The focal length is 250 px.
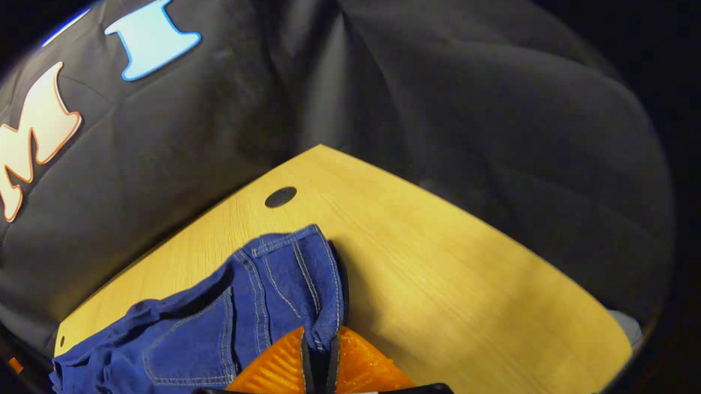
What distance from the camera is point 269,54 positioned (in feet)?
1.189

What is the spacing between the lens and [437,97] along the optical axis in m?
0.459

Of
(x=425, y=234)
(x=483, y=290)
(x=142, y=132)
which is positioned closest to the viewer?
(x=483, y=290)

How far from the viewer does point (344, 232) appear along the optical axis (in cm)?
25.8

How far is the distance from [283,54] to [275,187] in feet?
0.975

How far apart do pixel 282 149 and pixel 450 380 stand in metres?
0.473

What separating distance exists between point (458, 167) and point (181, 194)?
584 millimetres

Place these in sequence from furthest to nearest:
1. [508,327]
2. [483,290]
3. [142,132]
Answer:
[142,132] > [483,290] > [508,327]

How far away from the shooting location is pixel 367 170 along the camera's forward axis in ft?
1.184

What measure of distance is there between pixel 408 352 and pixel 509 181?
1.464 ft

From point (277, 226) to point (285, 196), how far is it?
3.11 inches

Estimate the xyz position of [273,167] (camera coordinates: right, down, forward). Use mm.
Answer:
(-151, -69, 461)

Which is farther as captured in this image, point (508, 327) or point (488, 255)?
point (488, 255)

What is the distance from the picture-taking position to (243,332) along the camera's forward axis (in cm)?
15.6

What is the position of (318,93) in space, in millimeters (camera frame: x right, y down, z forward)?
(-58, -243, 450)

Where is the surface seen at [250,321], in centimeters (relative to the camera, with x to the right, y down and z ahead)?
(-8.2, 11.8, 16.5)

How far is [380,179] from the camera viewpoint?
1.085 ft

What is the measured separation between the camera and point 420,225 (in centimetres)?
23.5

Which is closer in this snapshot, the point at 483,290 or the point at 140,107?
the point at 483,290

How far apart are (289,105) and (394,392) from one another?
19.06 inches

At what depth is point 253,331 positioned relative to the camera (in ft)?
0.510

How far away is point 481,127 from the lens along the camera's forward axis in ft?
1.384

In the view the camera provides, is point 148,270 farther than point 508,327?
Yes
